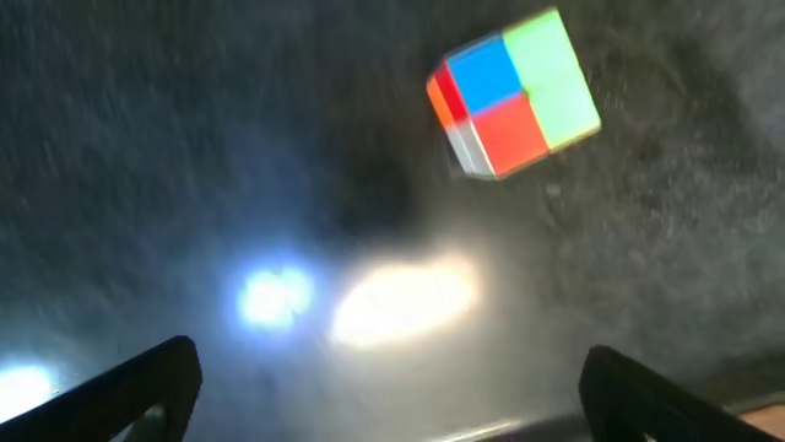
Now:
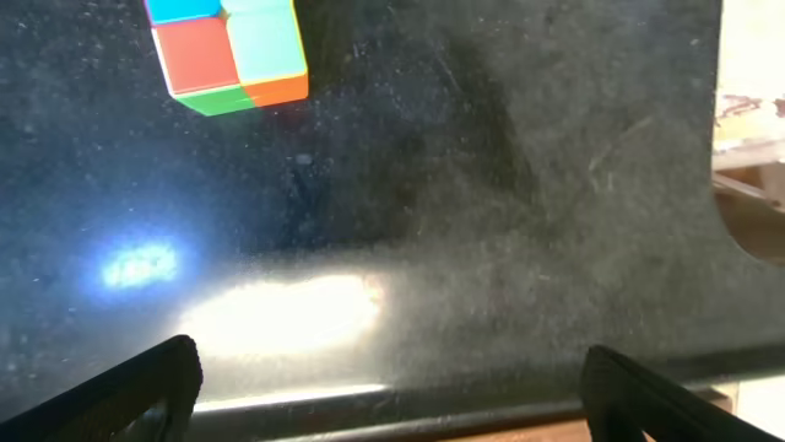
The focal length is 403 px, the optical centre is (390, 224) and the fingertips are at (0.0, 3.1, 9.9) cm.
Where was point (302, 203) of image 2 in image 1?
[559, 229]
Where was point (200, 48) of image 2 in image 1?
[511, 126]
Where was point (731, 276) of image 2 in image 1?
out of view
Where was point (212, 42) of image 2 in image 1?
[520, 118]
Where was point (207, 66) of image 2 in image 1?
[518, 140]
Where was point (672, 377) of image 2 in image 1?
out of view
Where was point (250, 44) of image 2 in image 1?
[552, 111]
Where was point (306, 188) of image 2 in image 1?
[560, 215]
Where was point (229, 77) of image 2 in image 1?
[537, 145]
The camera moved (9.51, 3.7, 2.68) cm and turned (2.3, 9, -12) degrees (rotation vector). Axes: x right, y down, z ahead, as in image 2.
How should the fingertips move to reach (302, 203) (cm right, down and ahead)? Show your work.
Same point in image 1: (559, 229)
Lens distortion: small
Without the rotation = (559, 229) rotated by (-2.3, -9, 12) degrees = (483, 271)
Shift in x = 483 − 302 = 181 px
Pixels from centre = 483 − 390 = 93 px
Depth = (focal length × move right − pixels from centre × move ahead) / shift = (403 × 9.51 − 93 × 2.68) / 181 = (3832.53 − 249.24) / 181 = 3583.29 / 181 = 19.8 cm
Right of the camera = (x − centre x) × depth / focal length = (302 − 390) × 19.8 / 403 = -4.3 cm
Down from the camera = (y − centre y) × depth / focal length = (203 − 224) × 19.8 / 403 = -1.0 cm
From the fingertips = (right, down, depth) − fingertips = (-4.3, -1.0, 19.8) − (0.0, 3.1, 9.9) = (-4.3, -4.1, 9.9) cm
Between the fingers? no
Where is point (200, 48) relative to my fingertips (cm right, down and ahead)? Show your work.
Same point in image 1: (511, 126)
Lens distortion: small
Without the rotation = (511, 126) rotated by (-2.3, -9, 12) degrees = (459, 166)
Shift in x = 459 − 200 = 259 px
Pixels from centre = 459 − 390 = 69 px
Depth = (focal length × move right − pixels from centre × move ahead) / shift = (403 × 9.51 − 69 × 2.68) / 259 = (3832.53 − 184.92) / 259 = 3647.61 / 259 = 14.1 cm
Right of the camera = (x − centre x) × depth / focal length = (200 − 390) × 14.1 / 403 = -6.6 cm
Down from the camera = (y − centre y) × depth / focal length = (48 − 224) × 14.1 / 403 = -6.2 cm
From the fingertips = (right, down, depth) − fingertips = (-6.6, -6.2, 14.1) − (0.0, 3.1, 9.9) = (-6.6, -9.3, 4.2) cm
Between the fingers? no
